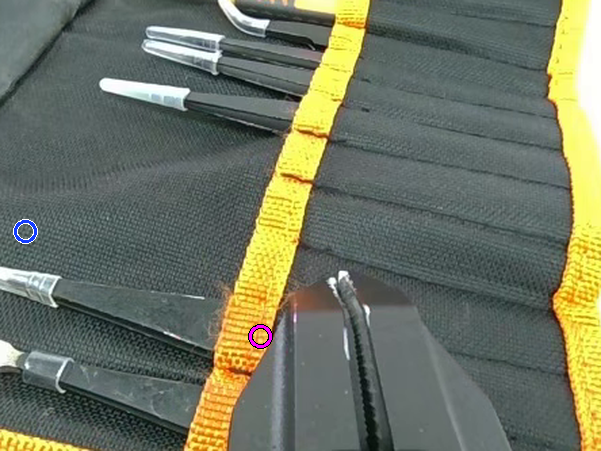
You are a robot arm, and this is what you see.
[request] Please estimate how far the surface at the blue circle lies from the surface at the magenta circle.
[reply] 0.058 m
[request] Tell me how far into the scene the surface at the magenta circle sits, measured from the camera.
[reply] 0.100 m
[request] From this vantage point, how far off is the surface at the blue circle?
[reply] 0.114 m
